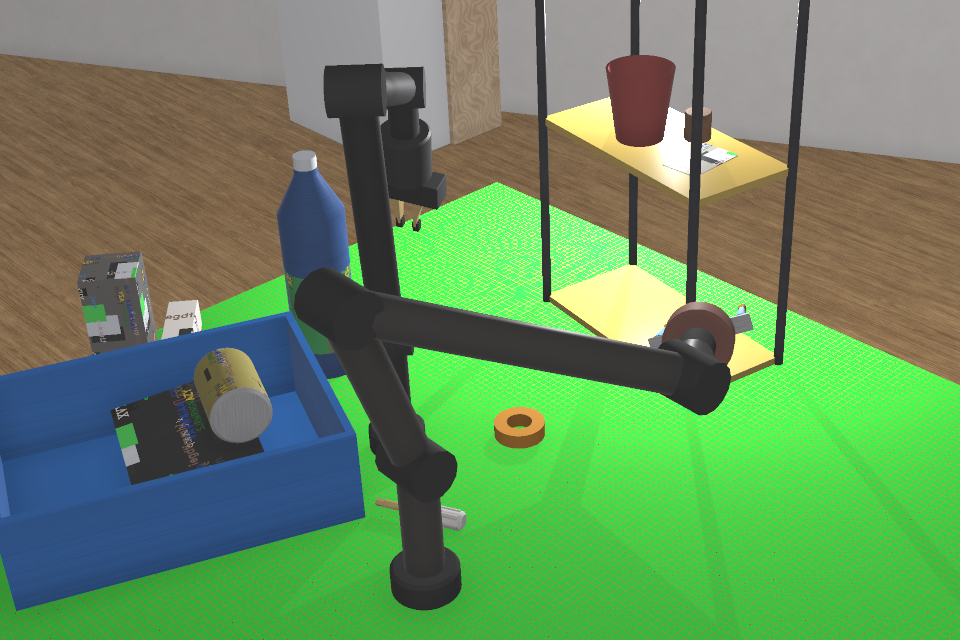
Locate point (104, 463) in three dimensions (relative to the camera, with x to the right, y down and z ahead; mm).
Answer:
(-469, 179, 1807)

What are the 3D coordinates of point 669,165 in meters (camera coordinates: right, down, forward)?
(0.237, -0.193, 1.809)

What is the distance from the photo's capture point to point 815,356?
6.392 ft

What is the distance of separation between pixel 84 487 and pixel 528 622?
1.951 feet

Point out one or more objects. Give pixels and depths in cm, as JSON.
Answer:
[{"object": "card", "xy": [708, 159], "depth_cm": 181.9}, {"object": "cup", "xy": [640, 98], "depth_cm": 181.7}]

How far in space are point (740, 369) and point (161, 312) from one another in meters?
2.250

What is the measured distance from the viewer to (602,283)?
2.122m

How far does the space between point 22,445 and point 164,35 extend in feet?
12.031

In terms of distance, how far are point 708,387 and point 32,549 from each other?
0.740 meters

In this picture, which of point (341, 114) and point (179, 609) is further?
point (179, 609)

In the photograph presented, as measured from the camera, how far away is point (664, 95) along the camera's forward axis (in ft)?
5.992

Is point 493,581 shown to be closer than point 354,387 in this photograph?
No

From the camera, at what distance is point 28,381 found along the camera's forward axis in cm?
178.1

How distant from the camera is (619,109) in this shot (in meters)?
1.841

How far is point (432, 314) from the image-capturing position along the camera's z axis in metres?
1.360

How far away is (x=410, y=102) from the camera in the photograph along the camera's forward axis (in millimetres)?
1863

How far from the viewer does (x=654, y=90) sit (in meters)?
1.812

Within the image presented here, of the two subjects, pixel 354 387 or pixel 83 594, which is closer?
pixel 354 387
